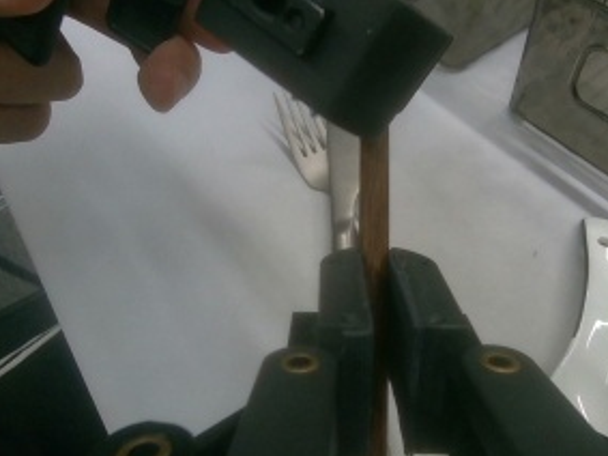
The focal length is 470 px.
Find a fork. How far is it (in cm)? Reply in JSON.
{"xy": [308, 147], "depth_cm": 26.4}
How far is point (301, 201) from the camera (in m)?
0.25
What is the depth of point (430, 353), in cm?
7.0
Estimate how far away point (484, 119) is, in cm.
26.5
